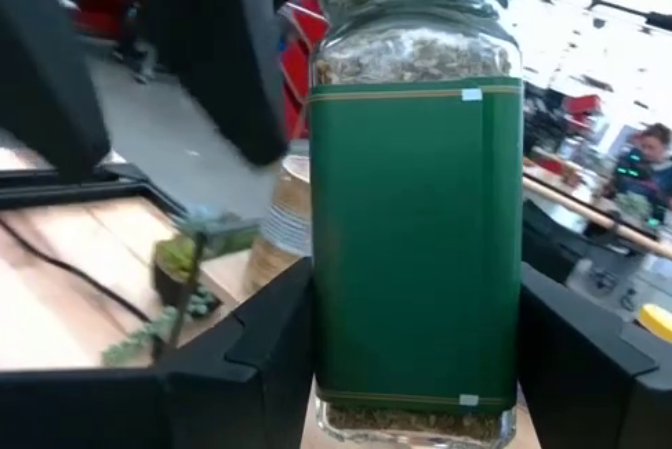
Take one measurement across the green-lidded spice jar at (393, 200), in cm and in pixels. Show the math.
Real size ≈ 4.0 cm
Opposite edges: (312, 200), (522, 200)
Size in pixels = 522 - 312 = 210 px
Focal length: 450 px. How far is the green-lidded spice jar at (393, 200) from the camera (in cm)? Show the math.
Distance = focal length · real size / size in pixels = 450 · 4.0 / 210 = 8.6 cm
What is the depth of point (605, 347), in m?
0.066
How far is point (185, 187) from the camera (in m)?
2.507
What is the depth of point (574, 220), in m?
2.645
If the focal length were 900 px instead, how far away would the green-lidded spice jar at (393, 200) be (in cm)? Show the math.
Distance = focal length · real size / size in pixels = 900 · 4.0 / 210 = 17.1 cm
